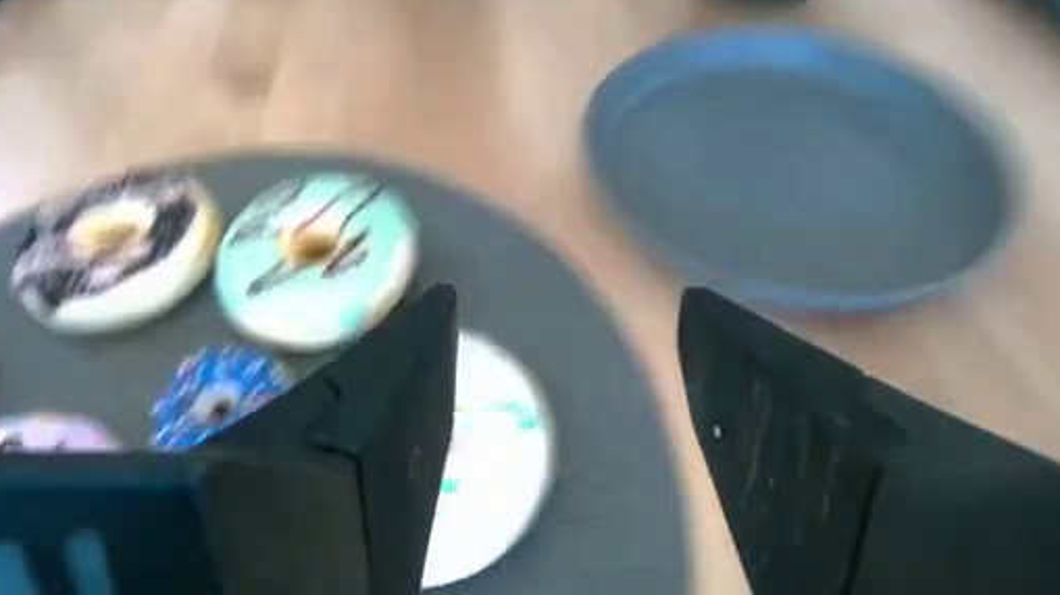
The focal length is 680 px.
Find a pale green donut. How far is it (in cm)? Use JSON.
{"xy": [305, 302], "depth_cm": 25.8}
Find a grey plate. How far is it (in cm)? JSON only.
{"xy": [800, 175], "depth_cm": 32.7}
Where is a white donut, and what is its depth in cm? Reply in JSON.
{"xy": [115, 259], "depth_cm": 27.8}
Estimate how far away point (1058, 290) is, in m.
0.276
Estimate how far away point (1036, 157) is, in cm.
33.3
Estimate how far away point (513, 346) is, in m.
0.269
